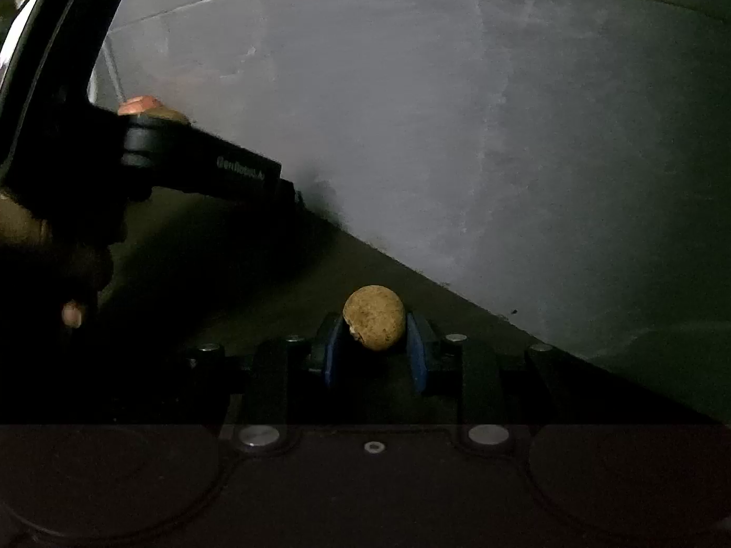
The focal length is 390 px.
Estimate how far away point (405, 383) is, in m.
0.151
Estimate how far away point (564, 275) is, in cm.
14.2
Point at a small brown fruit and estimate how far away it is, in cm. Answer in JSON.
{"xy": [374, 310], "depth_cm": 14.1}
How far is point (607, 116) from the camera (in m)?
0.100
